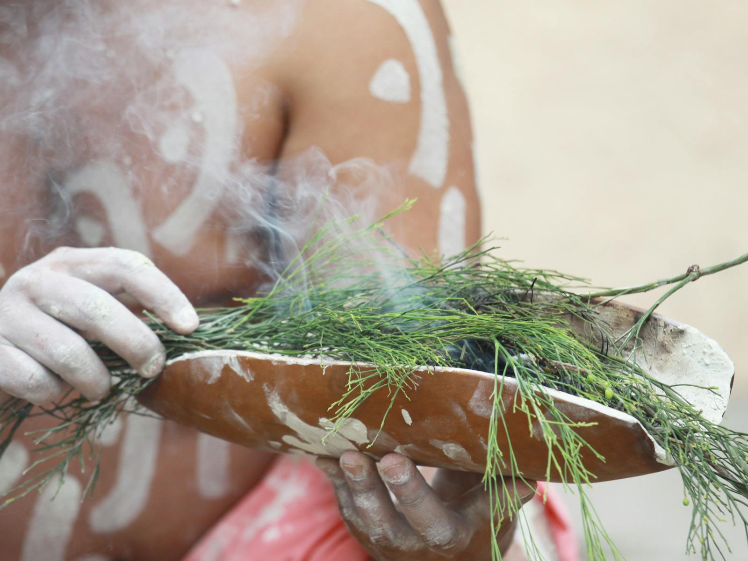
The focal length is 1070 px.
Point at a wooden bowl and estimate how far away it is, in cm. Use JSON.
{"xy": [432, 406], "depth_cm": 67.4}
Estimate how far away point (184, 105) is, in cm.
96.8
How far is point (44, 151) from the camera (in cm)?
92.4
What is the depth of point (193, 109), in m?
0.97
